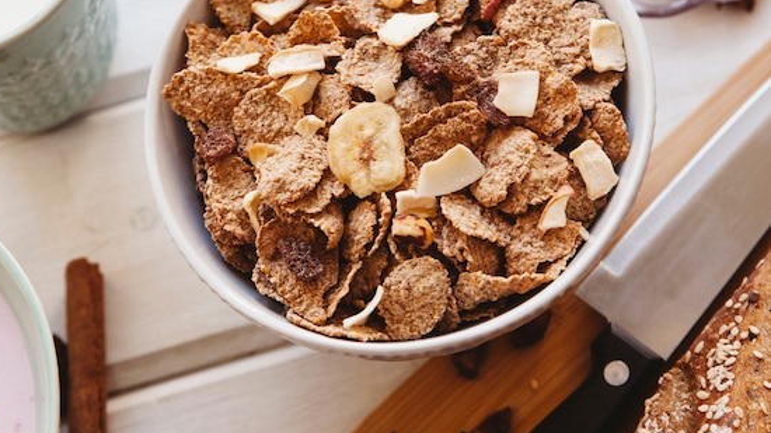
Which is more close to camera, the bowl of cereal at (x=398, y=117) or the cinnamon stick at (x=86, y=358)?
bowl of cereal
